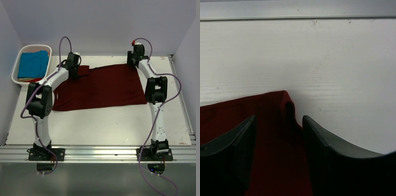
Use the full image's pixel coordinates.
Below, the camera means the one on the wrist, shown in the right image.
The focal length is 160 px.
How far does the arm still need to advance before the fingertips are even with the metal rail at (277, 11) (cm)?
10.5 cm ahead.
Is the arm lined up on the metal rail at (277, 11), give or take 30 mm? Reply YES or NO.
NO
